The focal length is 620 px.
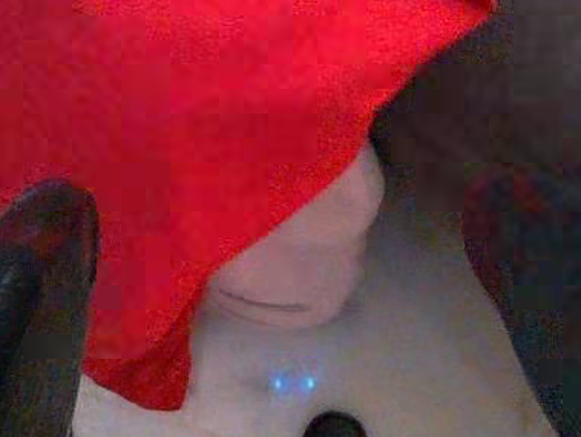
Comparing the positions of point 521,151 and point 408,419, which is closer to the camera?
point 521,151

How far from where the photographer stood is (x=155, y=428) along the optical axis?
66.2 centimetres

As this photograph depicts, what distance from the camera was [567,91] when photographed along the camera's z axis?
258 mm

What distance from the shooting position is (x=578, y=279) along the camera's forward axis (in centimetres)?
8.0

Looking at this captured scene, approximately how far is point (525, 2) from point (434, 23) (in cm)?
4.8

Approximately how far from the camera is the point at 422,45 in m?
0.230

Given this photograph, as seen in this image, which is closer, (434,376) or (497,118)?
(497,118)

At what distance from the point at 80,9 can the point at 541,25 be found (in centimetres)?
18.7

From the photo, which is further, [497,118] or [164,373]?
[164,373]

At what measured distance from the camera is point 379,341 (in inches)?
25.97

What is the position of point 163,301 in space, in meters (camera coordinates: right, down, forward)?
(-0.072, 0.047, 0.346)

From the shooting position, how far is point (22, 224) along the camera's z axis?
74 mm

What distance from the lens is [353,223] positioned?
1.286 feet

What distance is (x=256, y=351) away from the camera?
665 millimetres

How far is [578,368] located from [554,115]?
0.206 meters

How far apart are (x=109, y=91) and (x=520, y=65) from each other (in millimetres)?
171

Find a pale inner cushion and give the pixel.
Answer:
(304, 241)

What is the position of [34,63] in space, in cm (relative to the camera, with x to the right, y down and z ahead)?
(-12.1, -7.3, 27.7)
